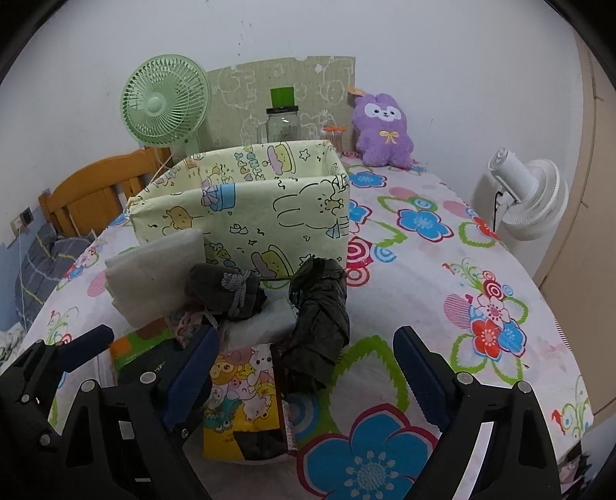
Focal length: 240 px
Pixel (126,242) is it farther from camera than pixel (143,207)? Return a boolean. True
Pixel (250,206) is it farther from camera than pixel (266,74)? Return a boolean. False
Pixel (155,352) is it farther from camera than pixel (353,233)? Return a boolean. False
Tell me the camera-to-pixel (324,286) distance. 5.9 inches
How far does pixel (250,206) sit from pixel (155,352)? 4.8 inches
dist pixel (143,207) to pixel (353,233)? 8.9 inches
